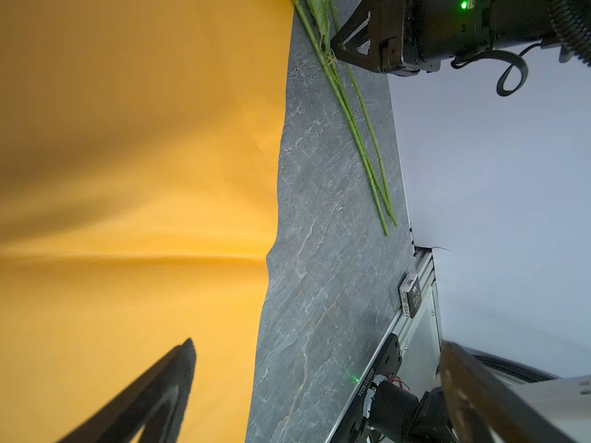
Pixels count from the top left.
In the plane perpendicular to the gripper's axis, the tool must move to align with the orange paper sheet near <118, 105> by 11.2 cm to the left and 7.7 cm up.
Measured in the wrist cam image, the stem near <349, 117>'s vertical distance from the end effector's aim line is 5.3 cm up.
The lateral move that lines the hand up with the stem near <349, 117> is 5.3 cm to the right.
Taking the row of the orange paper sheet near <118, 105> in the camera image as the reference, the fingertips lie below it.
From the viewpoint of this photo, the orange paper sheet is 14.8 cm away.
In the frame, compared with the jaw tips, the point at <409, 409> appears lower.
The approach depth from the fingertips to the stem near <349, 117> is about 26.8 cm.
